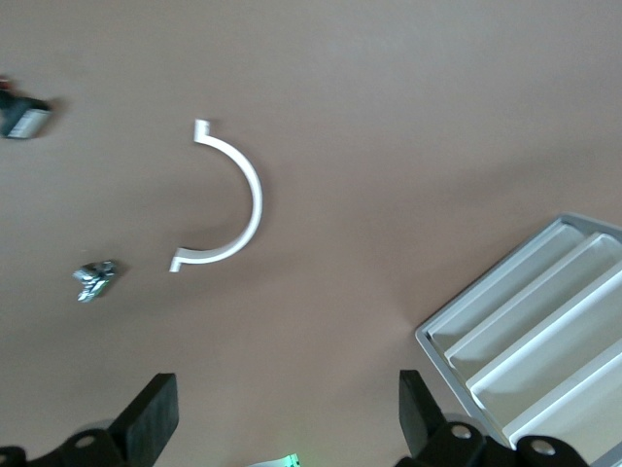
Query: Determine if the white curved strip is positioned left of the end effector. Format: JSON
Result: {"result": true}
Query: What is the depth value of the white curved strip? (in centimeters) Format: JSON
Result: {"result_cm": 48.6}
